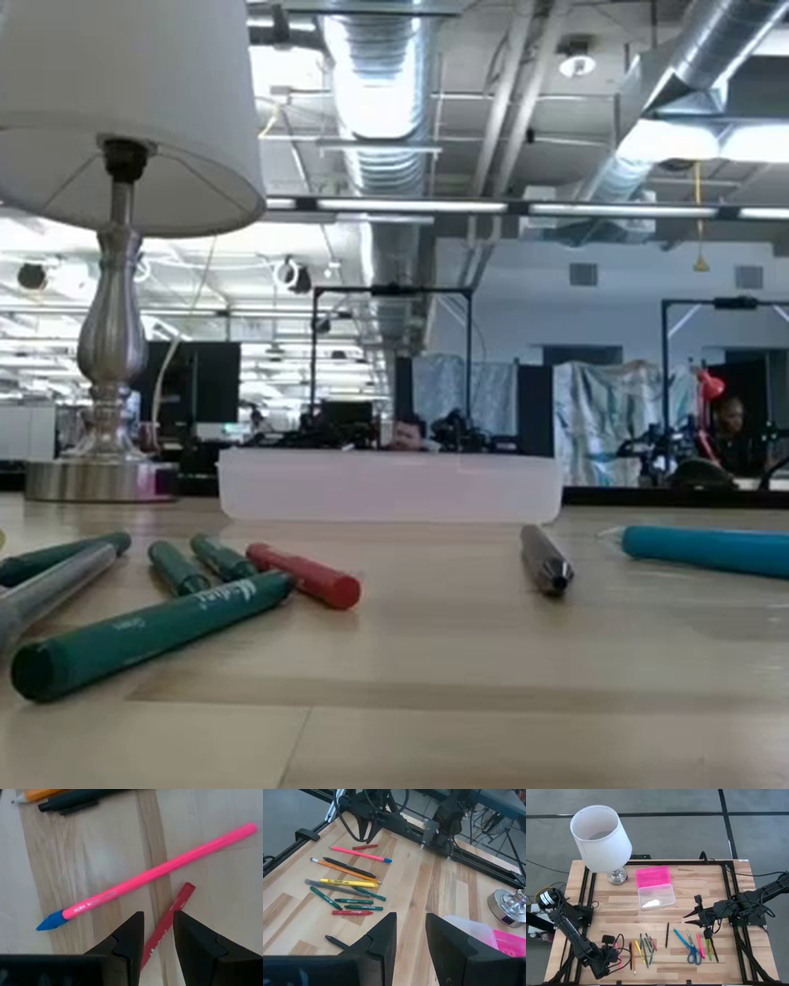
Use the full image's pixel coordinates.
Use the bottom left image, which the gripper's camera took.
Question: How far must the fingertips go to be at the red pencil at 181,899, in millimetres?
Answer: 36 millimetres away.

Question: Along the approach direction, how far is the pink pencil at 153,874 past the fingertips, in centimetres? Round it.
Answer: 4 centimetres or so.

